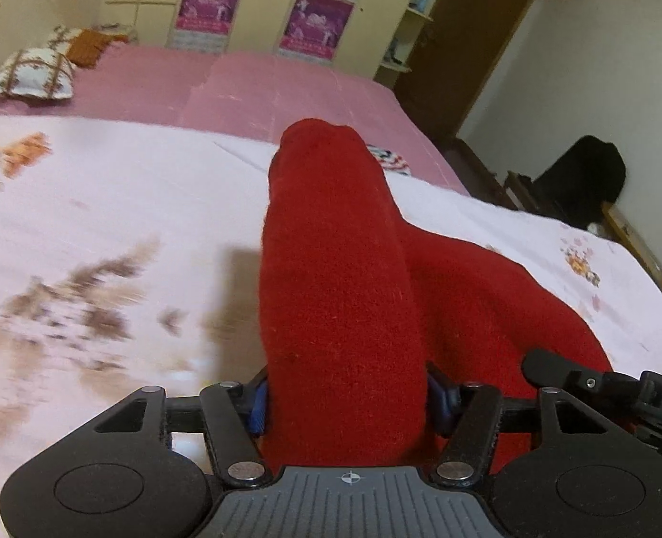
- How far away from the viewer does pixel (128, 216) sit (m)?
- 0.281 meters
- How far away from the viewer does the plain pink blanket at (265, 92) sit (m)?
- 1.198 meters
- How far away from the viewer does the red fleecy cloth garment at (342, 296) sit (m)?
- 0.131 meters
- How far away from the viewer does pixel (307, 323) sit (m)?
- 0.126 meters
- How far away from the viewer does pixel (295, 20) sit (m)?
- 1.957 meters
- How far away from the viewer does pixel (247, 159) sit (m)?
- 0.400 meters
